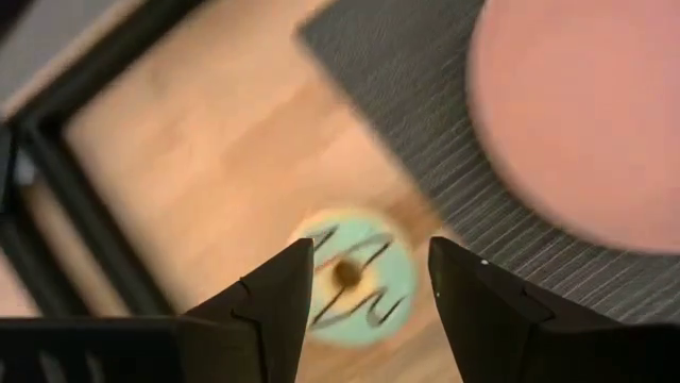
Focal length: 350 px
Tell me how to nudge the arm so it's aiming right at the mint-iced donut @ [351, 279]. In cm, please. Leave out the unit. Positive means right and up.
(-0.5, -6.5)
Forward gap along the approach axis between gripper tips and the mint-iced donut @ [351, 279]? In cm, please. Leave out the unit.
8.5
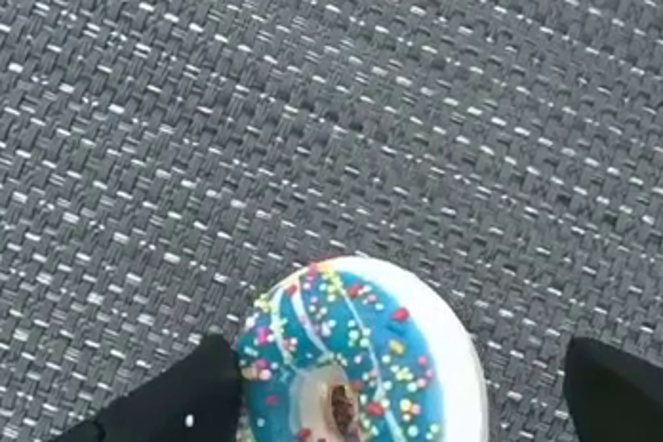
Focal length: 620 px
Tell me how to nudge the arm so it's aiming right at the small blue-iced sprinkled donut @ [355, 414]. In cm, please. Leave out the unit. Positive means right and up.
(-0.9, -0.2)
